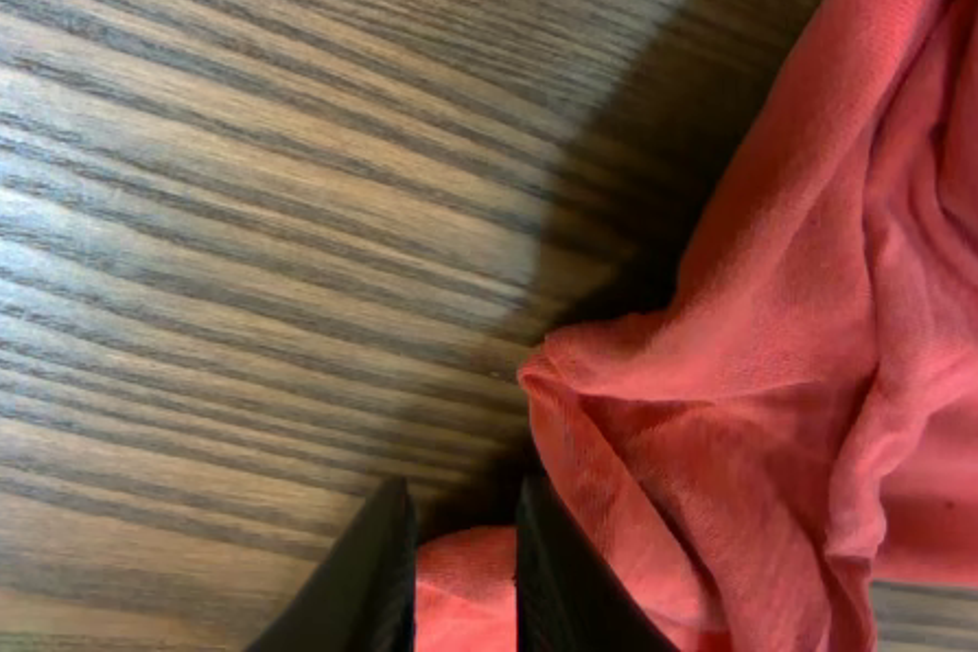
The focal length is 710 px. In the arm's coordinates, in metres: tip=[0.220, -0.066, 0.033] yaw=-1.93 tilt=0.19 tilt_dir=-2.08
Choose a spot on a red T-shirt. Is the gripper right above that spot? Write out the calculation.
Red T-shirt: pixel (880, 410)
Spot straight below the gripper: (420, 319)
Error right in the image ≈ 0.094 m
Error up in the image ≈ -0.022 m
Image right, in the arm's axes = (cos(yaw), sin(yaw)) = (cos(-1.93), sin(-1.93)) = (-0.352, -0.936)
Image up, in the arm's axes = (-sin(yaw), cos(yaw)) = (0.936, -0.352)
Move = error right * image right + error up * image up = 0.094 * (-0.352, -0.936) + (-0.022) * (0.936, -0.352) = (-0.054, -0.080) m
New position = tip + move = (0.220, -0.066) + (-0.054, -0.080) = (0.166, -0.146) m
Length of the move = sqrt((-0.054)^2 + (-0.080)^2) = 0.097 m
Lined up (within 0.02 m)? 0.097 >= 0.02, so no
